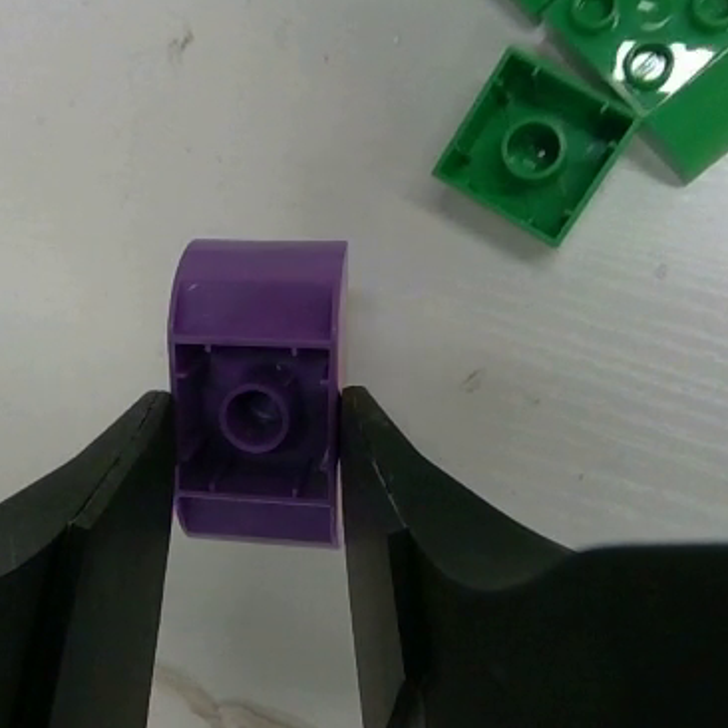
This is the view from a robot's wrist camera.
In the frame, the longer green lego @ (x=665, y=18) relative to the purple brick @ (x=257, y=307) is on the right.
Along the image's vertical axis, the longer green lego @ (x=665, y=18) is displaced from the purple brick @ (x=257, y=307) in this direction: up.
